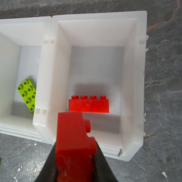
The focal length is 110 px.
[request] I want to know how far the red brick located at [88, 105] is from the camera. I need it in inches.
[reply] 6.9 in
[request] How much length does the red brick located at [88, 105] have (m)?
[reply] 0.062 m
